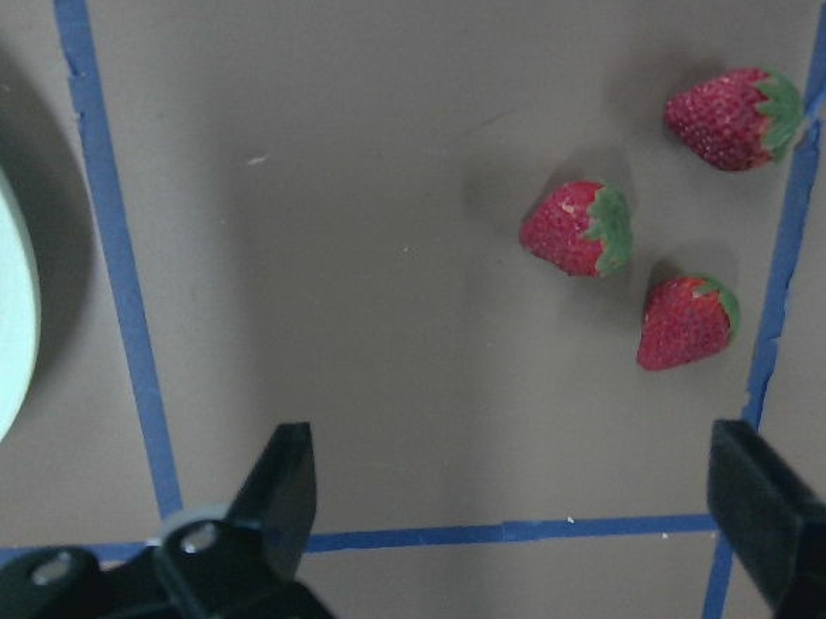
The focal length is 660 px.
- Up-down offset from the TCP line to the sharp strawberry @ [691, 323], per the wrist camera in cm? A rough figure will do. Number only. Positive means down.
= -1
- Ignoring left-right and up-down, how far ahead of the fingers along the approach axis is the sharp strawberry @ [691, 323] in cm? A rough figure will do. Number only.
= 6
